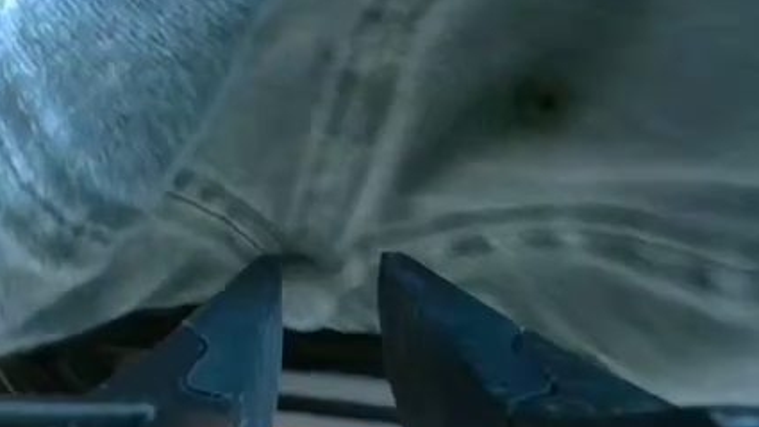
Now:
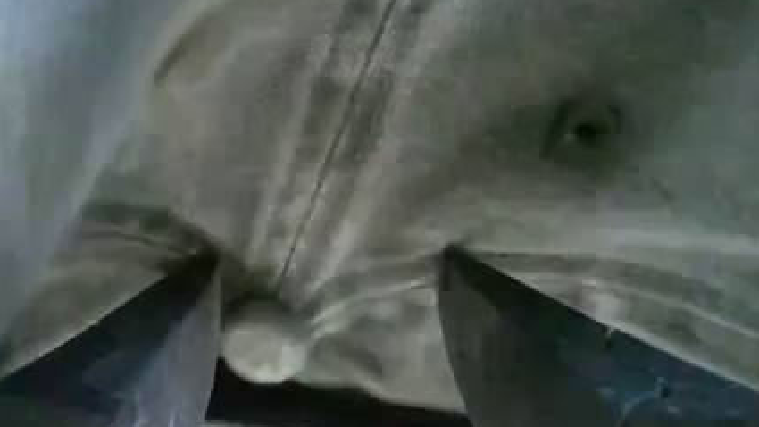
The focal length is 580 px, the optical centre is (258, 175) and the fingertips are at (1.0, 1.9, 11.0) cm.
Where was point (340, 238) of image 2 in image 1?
[360, 205]
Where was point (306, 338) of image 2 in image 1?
[334, 291]
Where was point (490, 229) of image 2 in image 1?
[475, 186]
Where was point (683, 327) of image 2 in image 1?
[627, 250]
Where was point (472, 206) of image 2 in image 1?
[461, 167]
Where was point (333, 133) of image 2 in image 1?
[354, 115]
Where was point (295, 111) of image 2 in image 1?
[325, 99]
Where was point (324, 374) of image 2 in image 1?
[350, 321]
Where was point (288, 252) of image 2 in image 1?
[320, 219]
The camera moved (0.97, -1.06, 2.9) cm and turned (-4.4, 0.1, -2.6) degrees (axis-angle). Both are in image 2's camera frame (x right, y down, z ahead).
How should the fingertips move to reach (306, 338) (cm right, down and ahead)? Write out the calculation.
Same point in image 1: (334, 291)
Lens distortion: small
Without the rotation = (334, 291) rotated by (4.4, -0.1, 2.6) degrees = (328, 249)
Disparity in y = 249 - 338 = -89 px
Pixels from centre = 249 - 175 = 74 px
Depth = (focal length * move down - pixels from centre * move ahead) / disparity = (580 * (-1.06) - 74 * 2.9) / (-89) = (-614.8 - 214.6) / (-89) = -829.4 / (-89) = 9.3 cm
Right of the camera = (x - centre x) * depth / focal length = (306 - 258) * 9.3 / 580 = 0.8 cm
Down from the camera = (y - centre y) * depth / focal length = (338 - 175) * 9.3 / 580 = 2.6 cm
From the fingertips = (right, down, depth) - fingertips = (0.8, 2.6, 9.3) - (1.0, 1.9, 11.0) = (-0.2, 0.7, -1.7) cm
Would the fingertips close on that exact spot? yes
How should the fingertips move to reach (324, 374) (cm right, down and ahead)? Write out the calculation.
Same point in image 1: (350, 321)
Lens distortion: small
Without the rotation = (350, 321) rotated by (4.4, -0.1, 2.6) degrees = (342, 278)
Disparity in y = 278 - 374 = -96 px
Pixels from centre = 278 - 175 = 103 px
Depth = (focal length * move down - pixels from centre * move ahead) / disparity = (580 * (-1.06) - 103 * 2.9) / (-96) = (-614.8 - 298.7) / (-96) = -913.5 / (-96) = 9.5 cm
Right of the camera = (x - centre x) * depth / focal length = (324 - 258) * 9.5 / 580 = 1.1 cm
Down from the camera = (y - centre y) * depth / focal length = (374 - 175) * 9.5 / 580 = 3.3 cm
From the fingertips = (right, down, depth) - fingertips = (1.1, 3.3, 9.5) - (1.0, 1.9, 11.0) = (0.1, 1.4, -1.5) cm
Would the fingertips close on that exact spot? yes
